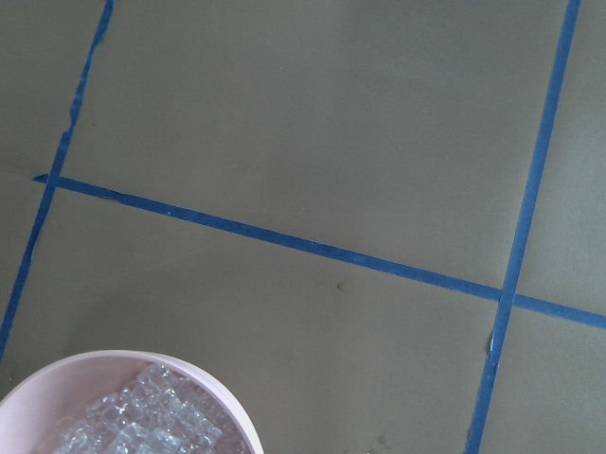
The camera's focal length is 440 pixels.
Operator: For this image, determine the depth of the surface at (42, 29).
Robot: I'd estimate 0.409 metres.
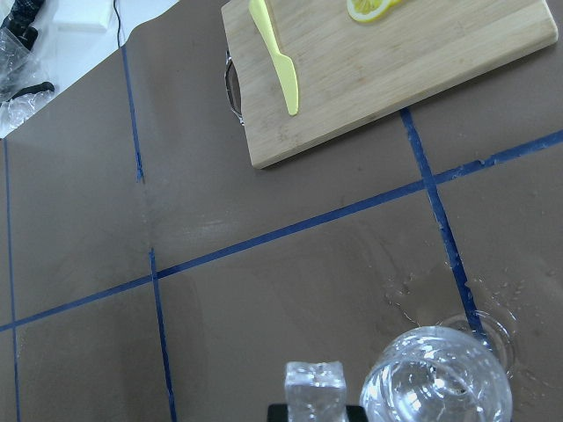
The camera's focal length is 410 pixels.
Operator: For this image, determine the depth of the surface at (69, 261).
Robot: I'd estimate 0.712 metres.
